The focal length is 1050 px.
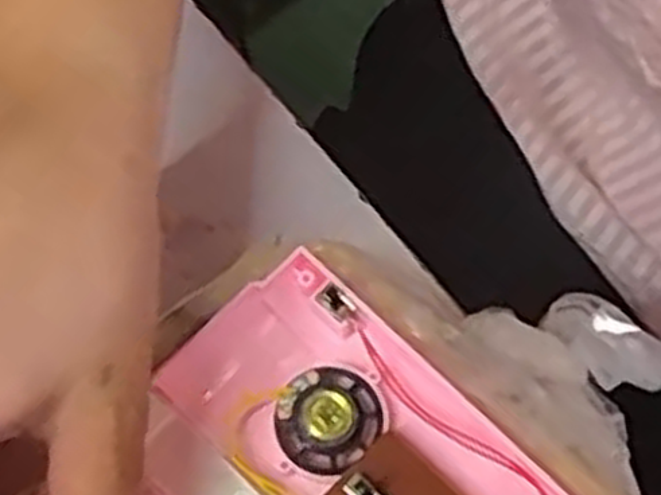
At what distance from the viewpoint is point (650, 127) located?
35.0 cm

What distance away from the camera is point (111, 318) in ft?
0.70

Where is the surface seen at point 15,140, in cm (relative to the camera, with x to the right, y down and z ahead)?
(-6.3, -2.1, 20.6)

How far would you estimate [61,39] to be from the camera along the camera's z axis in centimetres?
21.6

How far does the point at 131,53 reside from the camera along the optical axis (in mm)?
224

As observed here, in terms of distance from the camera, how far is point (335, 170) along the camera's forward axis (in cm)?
34.2

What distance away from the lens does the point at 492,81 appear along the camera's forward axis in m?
0.37

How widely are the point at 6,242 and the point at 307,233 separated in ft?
0.47

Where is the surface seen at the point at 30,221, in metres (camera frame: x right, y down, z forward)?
(-0.059, -0.005, 0.203)

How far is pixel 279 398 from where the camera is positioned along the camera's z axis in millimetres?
278

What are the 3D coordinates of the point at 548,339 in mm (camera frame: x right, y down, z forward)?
(60, 26, 293)

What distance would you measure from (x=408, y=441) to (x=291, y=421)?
0.102ft

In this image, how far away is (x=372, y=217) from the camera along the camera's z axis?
1.096 ft

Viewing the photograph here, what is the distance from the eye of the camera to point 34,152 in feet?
0.68

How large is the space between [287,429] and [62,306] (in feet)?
0.30
